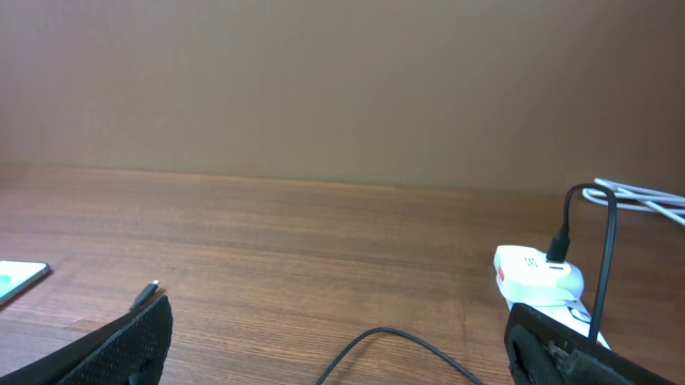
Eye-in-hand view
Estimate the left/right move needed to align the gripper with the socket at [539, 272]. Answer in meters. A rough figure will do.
right by 0.18 m
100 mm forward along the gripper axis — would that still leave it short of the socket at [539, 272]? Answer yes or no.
yes
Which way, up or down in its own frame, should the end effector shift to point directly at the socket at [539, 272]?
down
